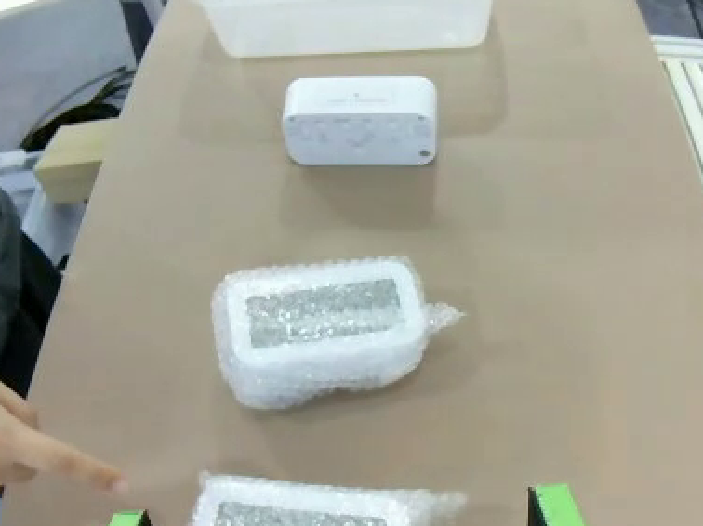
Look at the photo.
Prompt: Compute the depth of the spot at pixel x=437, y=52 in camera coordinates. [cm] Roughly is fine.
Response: It's about 71 centimetres away.

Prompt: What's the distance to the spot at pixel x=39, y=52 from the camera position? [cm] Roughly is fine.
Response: Its depth is about 243 centimetres.

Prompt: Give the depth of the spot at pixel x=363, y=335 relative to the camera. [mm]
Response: About 463 millimetres.

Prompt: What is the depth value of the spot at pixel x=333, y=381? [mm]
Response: Its depth is about 463 millimetres.

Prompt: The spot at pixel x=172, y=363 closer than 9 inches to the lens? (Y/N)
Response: N.

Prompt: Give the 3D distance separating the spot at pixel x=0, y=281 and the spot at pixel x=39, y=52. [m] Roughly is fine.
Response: 2.14 metres

